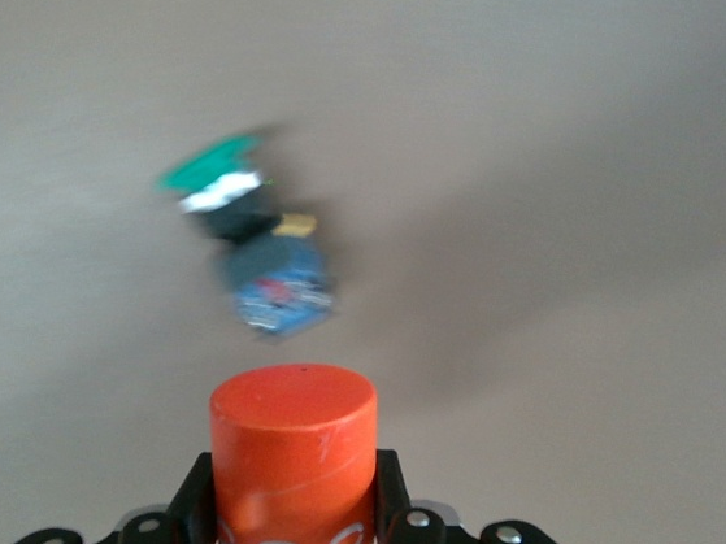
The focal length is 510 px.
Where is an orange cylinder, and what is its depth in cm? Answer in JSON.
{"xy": [292, 425], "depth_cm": 11.6}
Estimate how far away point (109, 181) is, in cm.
21.4
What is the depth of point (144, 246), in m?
0.224
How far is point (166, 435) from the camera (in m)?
0.258
